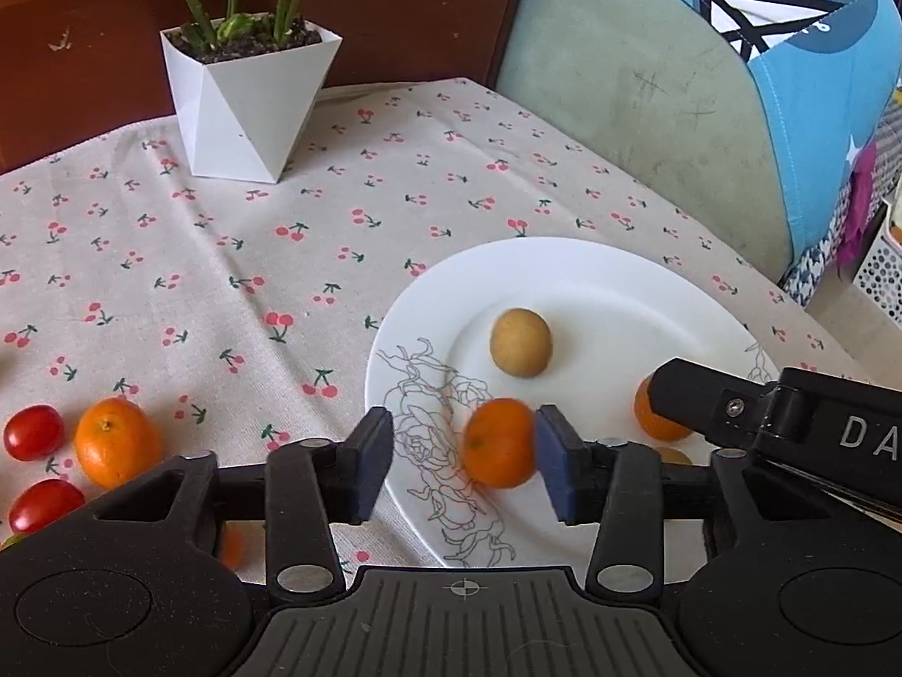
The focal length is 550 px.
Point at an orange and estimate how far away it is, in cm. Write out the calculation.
Position in the image: (500, 430)
Opposite edges: (495, 400), (499, 487)
Apparent size = sqrt((499 - 495)^2 + (487 - 400)^2) = 87 px
Real size ≈ 3.1 cm
Depth = focal length * real size / apparent size = 550 * 3.1 / 87 = 19.6 cm
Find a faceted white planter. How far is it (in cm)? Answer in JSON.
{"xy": [243, 110], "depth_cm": 26.1}
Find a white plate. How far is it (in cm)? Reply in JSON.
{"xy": [617, 312], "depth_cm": 27.3}
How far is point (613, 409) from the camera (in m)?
0.230
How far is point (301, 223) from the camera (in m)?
0.282
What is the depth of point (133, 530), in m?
0.064
